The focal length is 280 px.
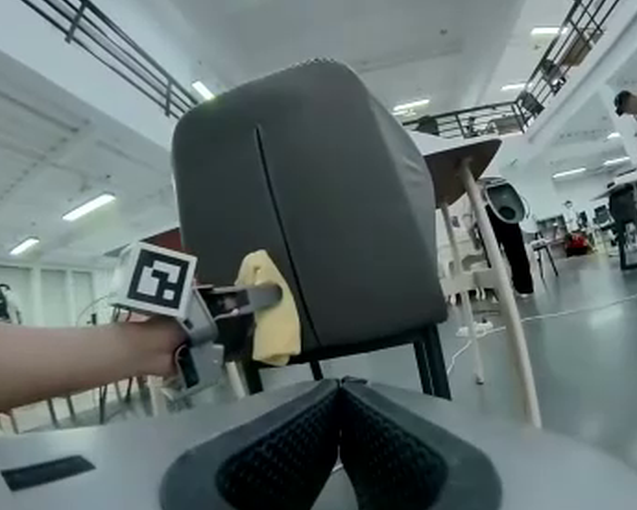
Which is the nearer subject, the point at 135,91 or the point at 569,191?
the point at 135,91

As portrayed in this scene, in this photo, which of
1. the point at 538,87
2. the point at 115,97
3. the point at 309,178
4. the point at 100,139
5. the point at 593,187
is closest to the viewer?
the point at 309,178

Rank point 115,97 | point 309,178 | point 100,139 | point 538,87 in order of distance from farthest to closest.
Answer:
point 538,87 > point 100,139 > point 115,97 > point 309,178

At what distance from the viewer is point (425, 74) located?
23.048ft

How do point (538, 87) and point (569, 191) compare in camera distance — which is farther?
point (569, 191)

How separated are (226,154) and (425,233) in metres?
0.307

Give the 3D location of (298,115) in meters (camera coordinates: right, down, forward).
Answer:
(-0.030, -0.192, 0.359)

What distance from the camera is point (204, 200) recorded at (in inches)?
15.82

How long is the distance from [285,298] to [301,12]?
6787mm

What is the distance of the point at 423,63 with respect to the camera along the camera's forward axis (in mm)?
6583

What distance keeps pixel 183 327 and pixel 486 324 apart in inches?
80.67

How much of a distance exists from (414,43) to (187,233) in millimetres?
8097

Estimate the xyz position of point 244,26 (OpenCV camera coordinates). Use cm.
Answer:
(-166.0, -480.0, 482.5)

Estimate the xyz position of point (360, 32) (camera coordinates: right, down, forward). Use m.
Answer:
(0.925, -5.273, 5.444)

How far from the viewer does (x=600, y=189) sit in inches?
225.25

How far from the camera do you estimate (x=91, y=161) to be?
301.6 cm

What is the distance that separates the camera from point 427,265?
35.3 centimetres

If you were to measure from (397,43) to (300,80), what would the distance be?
25.465 ft

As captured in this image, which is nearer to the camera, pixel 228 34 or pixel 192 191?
pixel 192 191

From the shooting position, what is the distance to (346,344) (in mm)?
383

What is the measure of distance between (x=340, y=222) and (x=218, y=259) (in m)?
0.189

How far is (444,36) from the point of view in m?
5.536

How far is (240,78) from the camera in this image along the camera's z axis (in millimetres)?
5867
